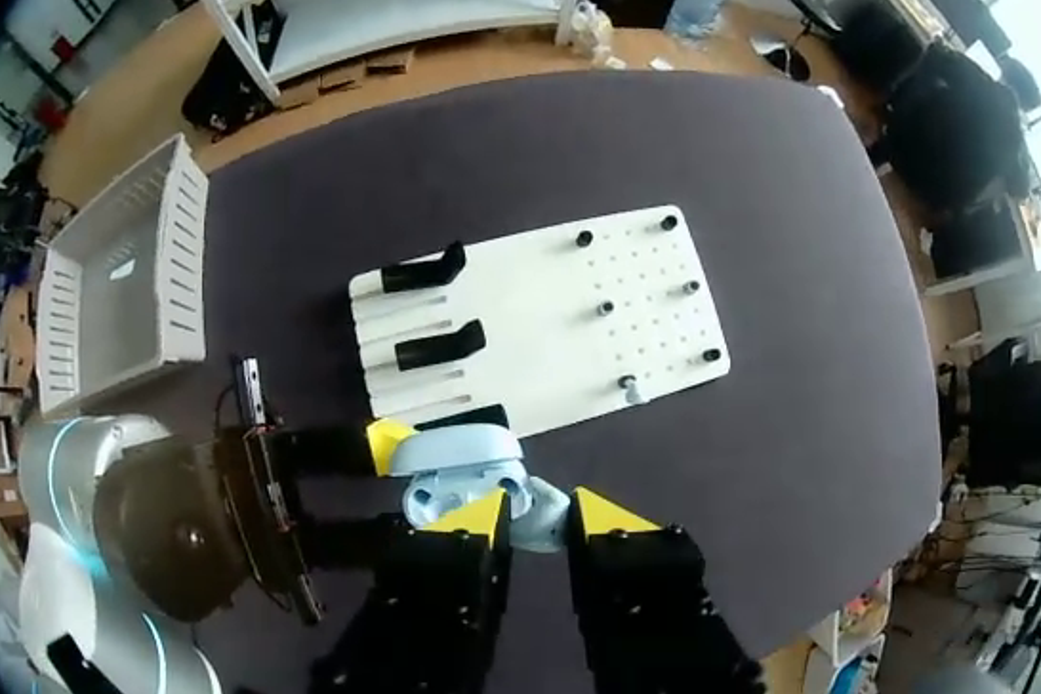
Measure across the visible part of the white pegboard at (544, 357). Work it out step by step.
True span ≈ 15.7 cm
Opposite edges: (513, 236), (562, 425)
Apparent span = √((562 − 513)² + (425 − 236)²) = 195 px
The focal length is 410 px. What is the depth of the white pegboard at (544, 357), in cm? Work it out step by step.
Distance from the camera = focal length × true span / apparent span = 410 × 15.7 / 195 = 33.0 cm
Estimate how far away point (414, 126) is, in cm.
33.4
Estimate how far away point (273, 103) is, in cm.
103.8
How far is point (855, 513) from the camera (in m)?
0.337
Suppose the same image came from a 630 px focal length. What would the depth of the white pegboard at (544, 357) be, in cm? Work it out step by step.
Distance from the camera = focal length × true span / apparent span = 630 × 15.7 / 195 = 50.7 cm
